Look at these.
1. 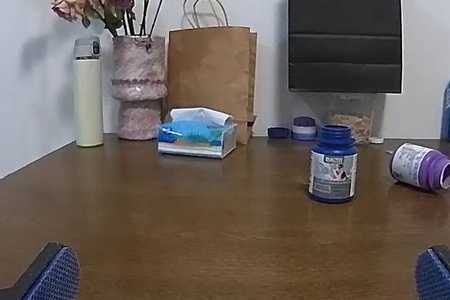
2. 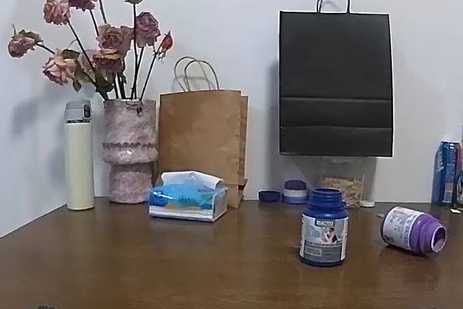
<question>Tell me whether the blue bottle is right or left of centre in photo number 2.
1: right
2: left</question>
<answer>1: right</answer>
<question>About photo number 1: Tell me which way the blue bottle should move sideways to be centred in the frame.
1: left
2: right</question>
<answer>1: left</answer>
